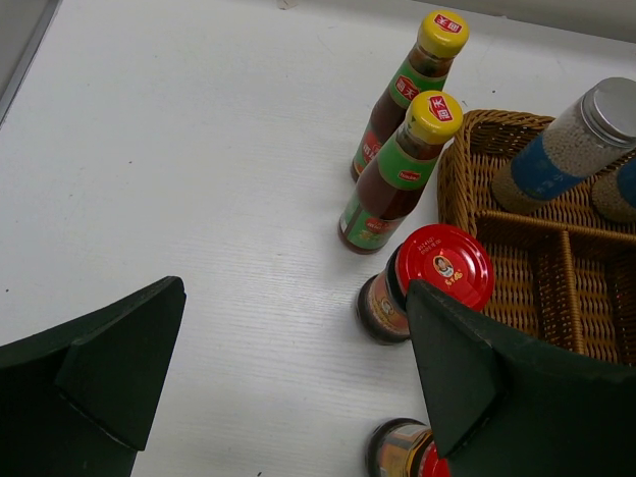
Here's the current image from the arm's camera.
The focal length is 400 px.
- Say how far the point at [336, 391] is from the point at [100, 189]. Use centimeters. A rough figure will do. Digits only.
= 30
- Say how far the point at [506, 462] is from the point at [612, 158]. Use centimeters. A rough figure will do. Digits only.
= 34
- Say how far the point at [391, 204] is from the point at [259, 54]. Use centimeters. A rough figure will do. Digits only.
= 29
